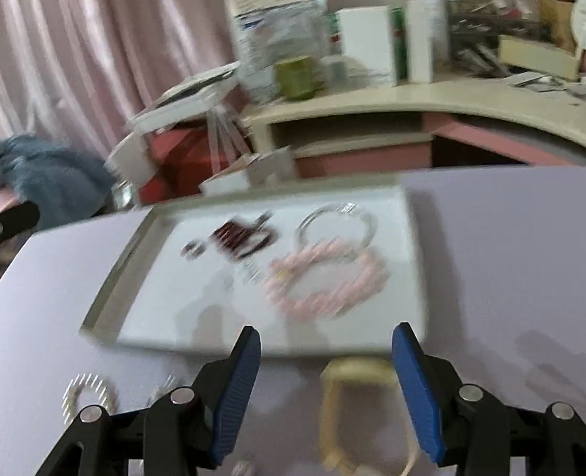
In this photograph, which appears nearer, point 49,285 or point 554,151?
point 49,285

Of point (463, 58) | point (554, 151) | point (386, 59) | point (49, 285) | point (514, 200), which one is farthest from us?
point (463, 58)

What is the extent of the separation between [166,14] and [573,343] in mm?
1167

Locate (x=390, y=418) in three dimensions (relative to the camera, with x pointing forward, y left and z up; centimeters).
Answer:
(17.0, -5.8, -11.0)

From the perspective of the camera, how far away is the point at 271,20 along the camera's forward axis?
1.974 feet

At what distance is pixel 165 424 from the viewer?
63 mm

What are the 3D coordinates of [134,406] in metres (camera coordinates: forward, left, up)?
(0.215, 0.132, -0.133)

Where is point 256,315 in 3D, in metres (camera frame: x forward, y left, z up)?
(0.257, 0.030, -0.062)

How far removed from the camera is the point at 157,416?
6.5 centimetres

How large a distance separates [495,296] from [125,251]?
368 mm

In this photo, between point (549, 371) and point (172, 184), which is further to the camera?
point (172, 184)

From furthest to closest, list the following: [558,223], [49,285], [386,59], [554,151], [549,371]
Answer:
1. [386,59]
2. [554,151]
3. [49,285]
4. [558,223]
5. [549,371]

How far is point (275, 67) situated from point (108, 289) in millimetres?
551

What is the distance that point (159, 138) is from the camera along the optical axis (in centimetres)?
83.0

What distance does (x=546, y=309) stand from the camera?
0.607 ft

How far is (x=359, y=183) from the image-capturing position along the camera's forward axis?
1.065 feet

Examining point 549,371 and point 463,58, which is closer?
point 549,371

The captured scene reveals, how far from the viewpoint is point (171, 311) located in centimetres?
28.3

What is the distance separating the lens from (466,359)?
7.16 inches

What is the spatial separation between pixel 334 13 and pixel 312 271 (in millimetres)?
645

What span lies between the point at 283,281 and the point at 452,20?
0.847 meters

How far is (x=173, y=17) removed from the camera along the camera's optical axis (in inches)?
30.30

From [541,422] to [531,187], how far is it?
1.066ft
